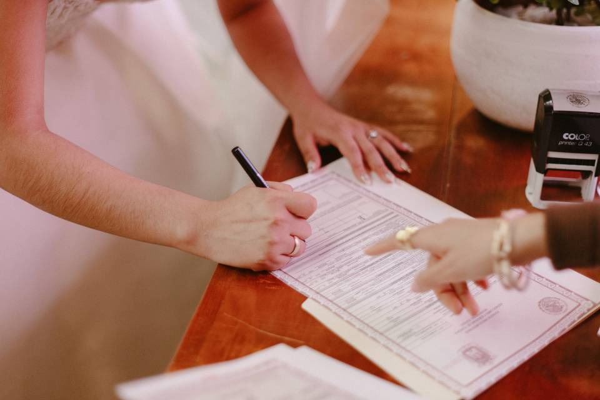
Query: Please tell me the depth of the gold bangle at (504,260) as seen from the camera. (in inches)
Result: 29.1 inches
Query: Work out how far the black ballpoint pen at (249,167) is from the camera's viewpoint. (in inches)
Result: 36.9 inches
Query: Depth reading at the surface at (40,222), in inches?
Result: 43.3 inches
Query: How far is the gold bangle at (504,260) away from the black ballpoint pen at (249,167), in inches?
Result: 12.0 inches
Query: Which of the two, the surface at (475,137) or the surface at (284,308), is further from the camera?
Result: the surface at (475,137)
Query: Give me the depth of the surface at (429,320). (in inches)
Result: 32.3 inches
